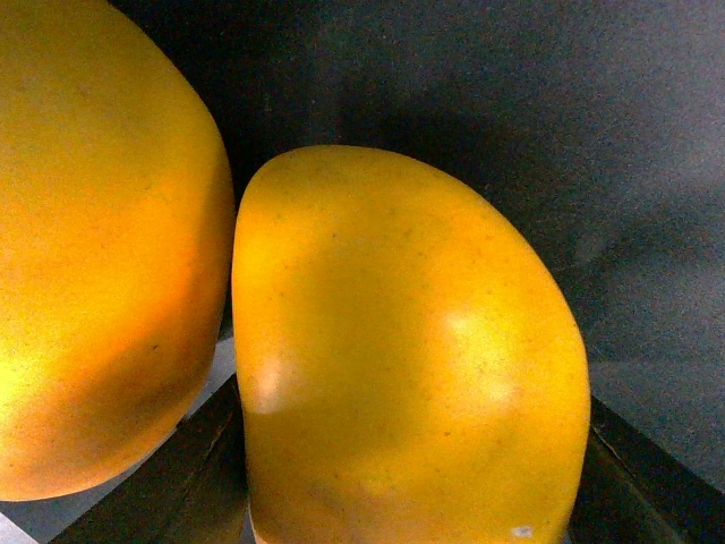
**Question:** At what distance from the camera does the mango at (407, 353) appear?
**Answer:** About 63 mm

**Question:** Give me the direct distance from the surface at (288, 244) to the mango at (407, 353).
**Answer:** About 24 mm

**Question:** How far away from the viewer does the surface at (288, 200) sit?
**Answer:** About 70 mm

**Question:** What's the depth to the surface at (403, 507)?
**Answer:** About 64 mm

**Question:** Tell which is farther away: the surface at (288, 244) or the surface at (664, 306).
**Answer:** The surface at (664, 306)

**Question:** Which one's nearer, the surface at (420, 385) or the surface at (694, 368)?
**Answer:** The surface at (420, 385)

**Question:** The surface at (420, 385) from the surface at (288, 200), distance?
**Answer:** About 34 mm

